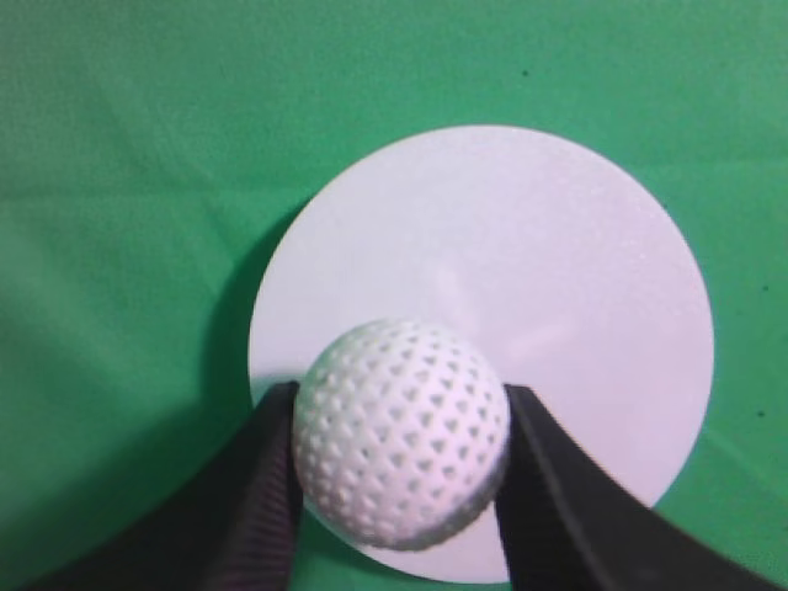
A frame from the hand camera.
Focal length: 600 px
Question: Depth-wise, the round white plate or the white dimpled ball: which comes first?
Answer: the white dimpled ball

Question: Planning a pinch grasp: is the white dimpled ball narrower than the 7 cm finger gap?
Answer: yes

